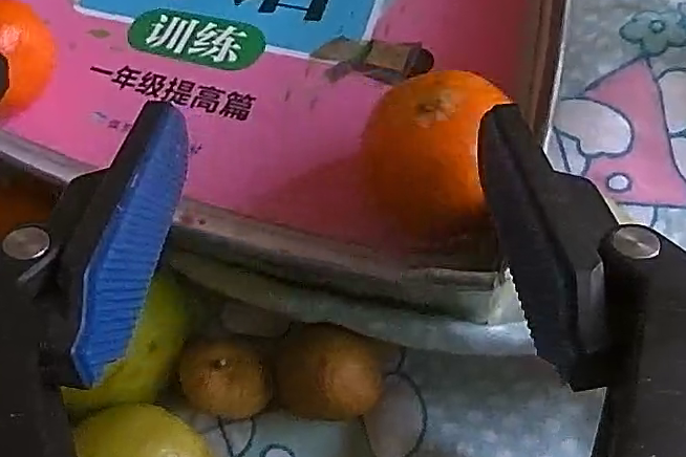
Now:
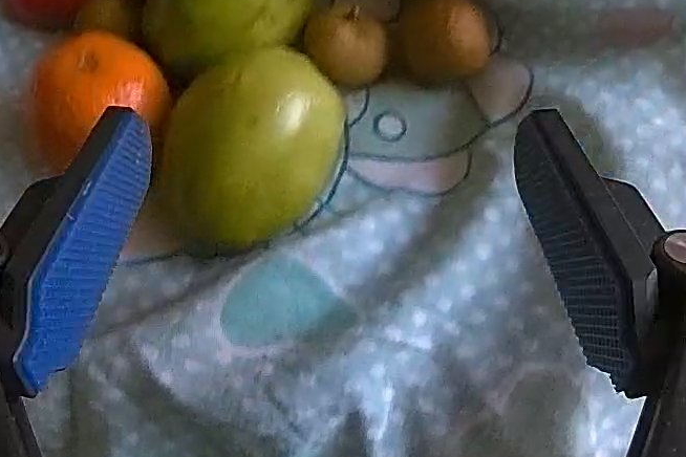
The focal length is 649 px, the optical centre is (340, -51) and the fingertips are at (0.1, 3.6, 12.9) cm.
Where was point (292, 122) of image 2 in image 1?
out of view
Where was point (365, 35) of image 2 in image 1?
[239, 380]
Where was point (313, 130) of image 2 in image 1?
out of view
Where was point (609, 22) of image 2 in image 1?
[518, 360]
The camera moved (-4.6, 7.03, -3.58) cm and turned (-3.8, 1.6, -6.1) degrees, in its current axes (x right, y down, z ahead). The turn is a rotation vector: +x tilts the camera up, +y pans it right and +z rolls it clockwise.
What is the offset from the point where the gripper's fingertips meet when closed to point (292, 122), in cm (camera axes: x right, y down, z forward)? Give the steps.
Match in image 1: out of view, so can't triangulate
Depth ≈ 14.2 cm
Right of the camera = (x − centre x) × depth ÷ focal length = (292 − 340) × 14.2 ÷ 649 = -1.1 cm
Down from the camera = (y − centre y) × depth ÷ focal length = (122 − (-51)) × 14.2 ÷ 649 = 3.8 cm
From the fingertips = (right, down, depth) − fingertips = (-1.1, 3.8, 14.2) − (0.1, 3.6, 12.9) = (-1.2, 0.2, 1.3) cm
Would closing now pinch that exact spot? maybe
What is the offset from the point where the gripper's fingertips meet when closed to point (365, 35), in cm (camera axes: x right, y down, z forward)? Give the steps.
Match in image 1: (239, 380)
Lens distortion: too large to triangulate
Depth ≈ 17.2 cm
Right of the camera = (x − centre x) × depth ÷ focal length = (365 − 340) × 17.2 ÷ 649 = 0.7 cm
Down from the camera = (y − centre y) × depth ÷ focal length = (35 − (-51)) × 17.2 ÷ 649 = 2.3 cm
From the fingertips = (right, down, depth) − fingertips = (0.7, 2.3, 17.2) − (0.1, 3.6, 12.9) = (0.6, -1.3, 4.3) cm
Would closing now pinch that exact spot? no
